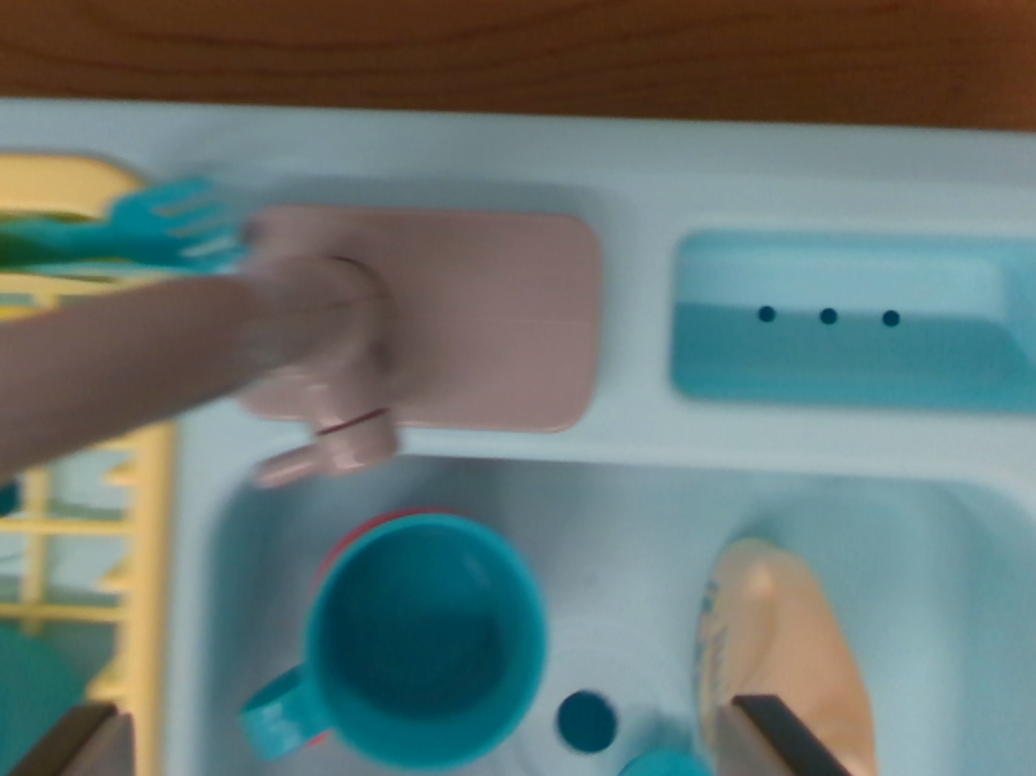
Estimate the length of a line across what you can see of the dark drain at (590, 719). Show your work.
True size ≈ 1.6 cm
Opposite edges: (564, 737), (610, 706)
Size in the image = sqrt((610 - 564)^2 + (737 - 706)^2) = 55 px
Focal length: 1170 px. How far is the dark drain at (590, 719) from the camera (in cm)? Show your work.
Distance = focal length * true size / size in the image = 1170 * 1.6 / 55 = 34.0 cm
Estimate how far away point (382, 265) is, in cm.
26.0
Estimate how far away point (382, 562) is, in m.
0.320
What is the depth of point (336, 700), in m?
0.281
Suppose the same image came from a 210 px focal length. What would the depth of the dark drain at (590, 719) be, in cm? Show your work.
Distance = focal length * true size / size in the image = 210 * 1.6 / 55 = 6.1 cm
